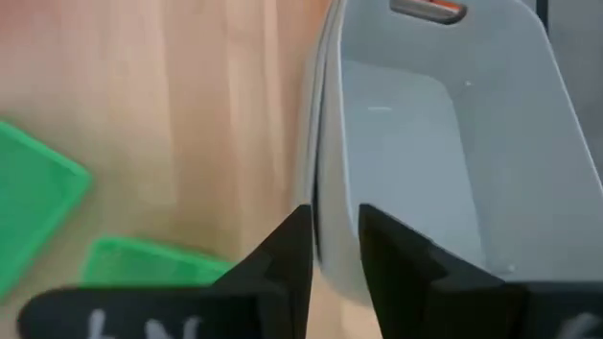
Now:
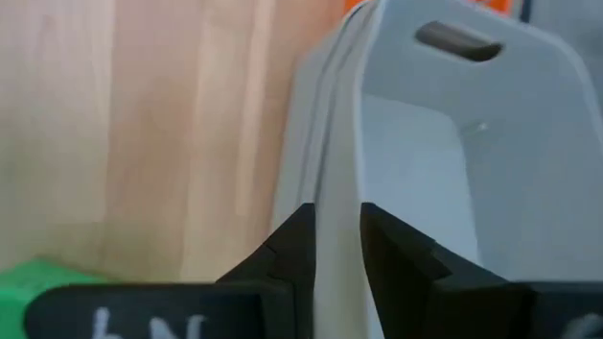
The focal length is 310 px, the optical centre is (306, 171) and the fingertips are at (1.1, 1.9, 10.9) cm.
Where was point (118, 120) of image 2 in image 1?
[176, 131]
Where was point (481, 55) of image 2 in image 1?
[450, 21]
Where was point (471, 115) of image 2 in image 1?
[455, 76]
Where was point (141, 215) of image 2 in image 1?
[202, 200]
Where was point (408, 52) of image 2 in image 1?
[384, 19]
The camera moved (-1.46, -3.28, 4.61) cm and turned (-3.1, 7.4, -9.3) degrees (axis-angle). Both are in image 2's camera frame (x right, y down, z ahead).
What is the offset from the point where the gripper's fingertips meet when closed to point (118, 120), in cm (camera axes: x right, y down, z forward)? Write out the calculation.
Match in image 1: (176, 131)
Lens distortion: small
Without the rotation = (176, 131) rotated by (3.1, -7.4, 9.3) degrees = (135, 85)
Disparity in y = 85 − 120 = -35 px
Pixels from centre = 85 − 171 = -86 px
Depth = (focal length × move down − pixels from centre × move ahead) / disparity = (310 × (-3.28) − (-86) × 4.61) / (-35) = (-1016.8 − (-396.46)) / (-35) = -620.34 / (-35) = 17.7 cm
Right of the camera = (x − centre x) × depth / focal length = (118 − 306) × 17.7 / 310 = -10.7 cm
Down from the camera = (y − centre y) × depth / focal length = (120 − 171) × 17.7 / 310 = -2.9 cm
From the fingertips = (right, down, depth) − fingertips = (-10.7, -2.9, 17.7) − (1.1, 1.9, 10.9) = (-11.8, -4.8, 6.8) cm
Between the fingers? no
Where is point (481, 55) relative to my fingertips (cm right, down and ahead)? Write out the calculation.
Match in image 1: (450, 21)
Lens distortion: small
Without the rotation = (450, 21) rotated by (3.1, -7.4, 9.3) degrees = (429, 30)
Disparity in x = 429 − 481 = -52 px
Pixels from centre = 429 − 306 = 123 px
Depth = (focal length × move right − pixels from centre × move ahead) / disparity = (310 × (-1.46) − 123 × 4.61) / (-52) = (-452.6 − 567.03) / (-52) = -1019.63 / (-52) = 19.6 cm
Right of the camera ≈ 11.2 cm
Down from the camera ≈ -7.4 cm
From the fingertips = (right, down, depth) − fingertips = (11.2, -7.4, 19.6) − (1.1, 1.9, 10.9) = (10.1, -9.3, 8.7) cm
Between the fingers? no
